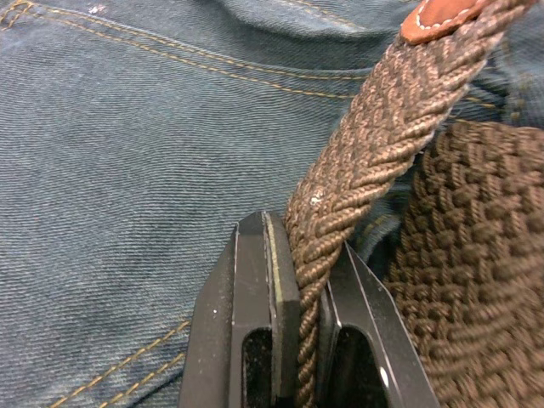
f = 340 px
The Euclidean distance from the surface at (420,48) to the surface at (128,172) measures 0.09 m.
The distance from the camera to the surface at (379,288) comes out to 0.06 m.
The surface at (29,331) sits 0.08 m from the camera.
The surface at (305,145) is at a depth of 0.11 m.
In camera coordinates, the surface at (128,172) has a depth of 0.10 m.
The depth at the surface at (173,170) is 0.10 m.
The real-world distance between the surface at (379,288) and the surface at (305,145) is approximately 0.06 m.
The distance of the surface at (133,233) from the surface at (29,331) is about 0.03 m.
